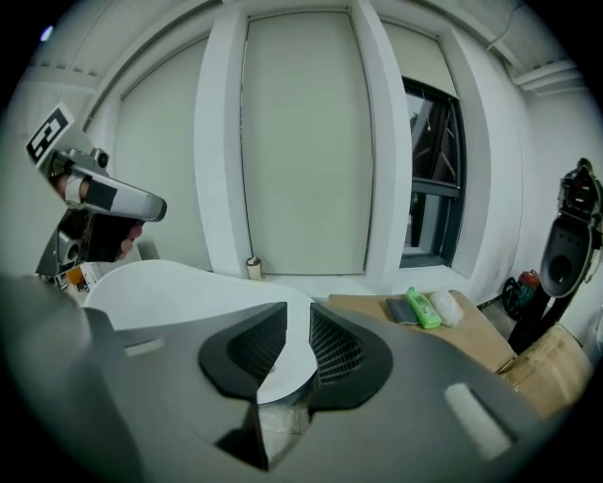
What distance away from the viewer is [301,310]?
24.48 inches

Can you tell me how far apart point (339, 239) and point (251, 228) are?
0.532 metres

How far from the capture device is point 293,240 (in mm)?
840

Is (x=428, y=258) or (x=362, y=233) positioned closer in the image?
(x=362, y=233)

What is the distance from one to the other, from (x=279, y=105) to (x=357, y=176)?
0.585 m

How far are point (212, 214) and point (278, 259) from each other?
1.530 feet

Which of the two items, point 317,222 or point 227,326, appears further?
point 317,222

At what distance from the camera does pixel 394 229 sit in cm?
61.4

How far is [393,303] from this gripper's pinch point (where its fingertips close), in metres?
0.578

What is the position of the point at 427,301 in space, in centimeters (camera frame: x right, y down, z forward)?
(52.0, 26.6, 44.7)

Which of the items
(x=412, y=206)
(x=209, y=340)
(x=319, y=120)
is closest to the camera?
(x=209, y=340)

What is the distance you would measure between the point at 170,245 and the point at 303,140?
120.6 centimetres

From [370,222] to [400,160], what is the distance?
1.216 ft

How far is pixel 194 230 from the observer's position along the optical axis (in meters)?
0.830

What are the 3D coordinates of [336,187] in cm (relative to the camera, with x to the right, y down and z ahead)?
(18.9, -26.9, 73.3)

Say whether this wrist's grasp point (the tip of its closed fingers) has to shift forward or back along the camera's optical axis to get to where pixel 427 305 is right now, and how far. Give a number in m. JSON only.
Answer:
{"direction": "forward", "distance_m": 0.321}

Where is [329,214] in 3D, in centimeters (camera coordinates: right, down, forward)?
(15.4, -12.6, 78.2)

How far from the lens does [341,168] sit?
0.700 metres

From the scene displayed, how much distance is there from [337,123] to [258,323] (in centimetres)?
88.1

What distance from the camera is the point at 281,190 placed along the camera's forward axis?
754mm

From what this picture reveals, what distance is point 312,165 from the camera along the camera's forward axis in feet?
2.315

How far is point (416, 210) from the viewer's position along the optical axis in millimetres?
994

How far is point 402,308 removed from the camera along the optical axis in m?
0.467

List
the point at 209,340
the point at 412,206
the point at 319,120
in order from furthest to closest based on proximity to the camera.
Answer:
the point at 412,206
the point at 319,120
the point at 209,340

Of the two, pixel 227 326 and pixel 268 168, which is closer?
pixel 227 326

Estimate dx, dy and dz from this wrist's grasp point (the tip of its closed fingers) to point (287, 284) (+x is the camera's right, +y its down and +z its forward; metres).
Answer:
(-0.080, 0.245, 0.767)

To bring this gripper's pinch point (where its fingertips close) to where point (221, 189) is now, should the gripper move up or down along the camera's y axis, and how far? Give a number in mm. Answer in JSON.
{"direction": "up", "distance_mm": 290}
